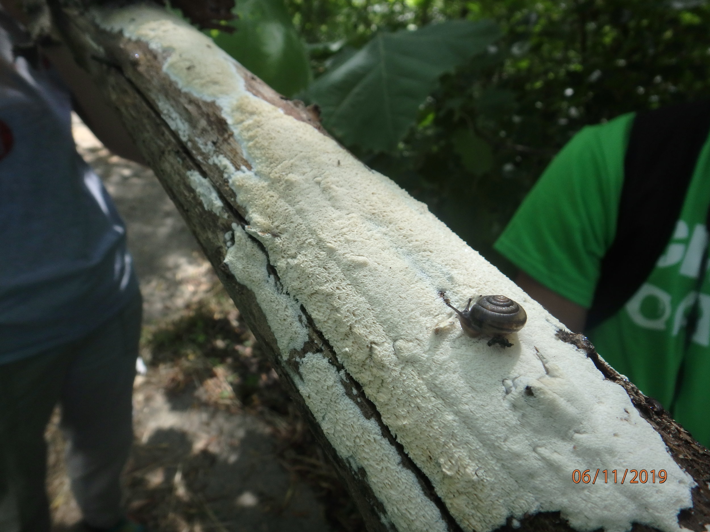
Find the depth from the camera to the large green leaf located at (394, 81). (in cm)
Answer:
27.7 cm
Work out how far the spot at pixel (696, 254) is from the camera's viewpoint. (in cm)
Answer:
23.7 cm
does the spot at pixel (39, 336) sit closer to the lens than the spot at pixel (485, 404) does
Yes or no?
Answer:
no
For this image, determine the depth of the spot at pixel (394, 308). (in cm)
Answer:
14.2 cm
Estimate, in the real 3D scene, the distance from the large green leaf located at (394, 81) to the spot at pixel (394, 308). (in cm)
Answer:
17.8 cm
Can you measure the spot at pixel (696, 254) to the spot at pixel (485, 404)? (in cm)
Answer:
17.7 cm
